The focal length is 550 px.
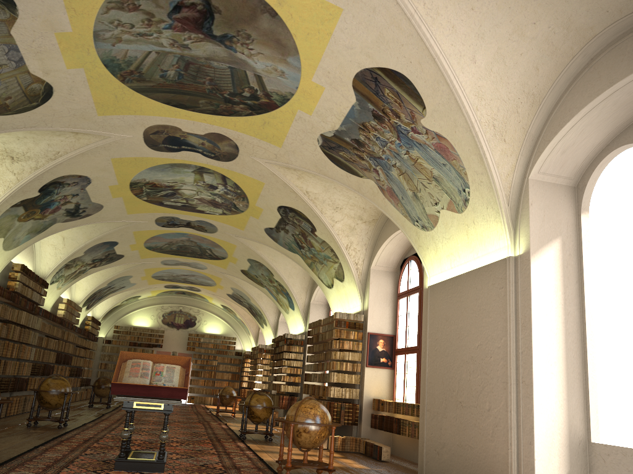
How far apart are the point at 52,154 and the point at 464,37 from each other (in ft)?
34.9

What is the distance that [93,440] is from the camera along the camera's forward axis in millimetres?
12816

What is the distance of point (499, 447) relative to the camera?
343 inches

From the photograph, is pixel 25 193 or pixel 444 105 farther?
pixel 25 193

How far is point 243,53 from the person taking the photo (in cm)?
1009

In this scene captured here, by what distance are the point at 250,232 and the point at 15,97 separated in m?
10.7

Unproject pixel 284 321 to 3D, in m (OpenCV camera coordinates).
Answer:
(-1.86, 4.21, 31.45)

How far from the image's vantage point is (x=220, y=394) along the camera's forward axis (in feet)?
87.6

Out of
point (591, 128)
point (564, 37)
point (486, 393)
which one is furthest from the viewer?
point (486, 393)

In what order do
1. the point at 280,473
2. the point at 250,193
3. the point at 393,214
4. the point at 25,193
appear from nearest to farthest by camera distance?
the point at 280,473 < the point at 393,214 < the point at 25,193 < the point at 250,193

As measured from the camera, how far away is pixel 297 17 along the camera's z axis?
883 cm

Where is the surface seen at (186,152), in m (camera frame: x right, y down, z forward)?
(-3.51, -2.57, 14.80)

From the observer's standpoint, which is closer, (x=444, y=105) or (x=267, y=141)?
(x=444, y=105)

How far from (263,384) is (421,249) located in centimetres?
2040

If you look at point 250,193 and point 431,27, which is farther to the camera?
point 250,193

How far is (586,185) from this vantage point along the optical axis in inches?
356

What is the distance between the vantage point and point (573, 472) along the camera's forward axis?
809 centimetres

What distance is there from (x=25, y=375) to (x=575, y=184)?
21.6 m

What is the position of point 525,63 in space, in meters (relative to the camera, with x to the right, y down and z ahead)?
(3.13, -2.76, 8.22)

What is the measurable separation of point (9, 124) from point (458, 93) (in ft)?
30.1

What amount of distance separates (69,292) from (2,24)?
22122 mm

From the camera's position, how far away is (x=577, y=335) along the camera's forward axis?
28.3 feet

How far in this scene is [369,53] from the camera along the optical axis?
29.4ft
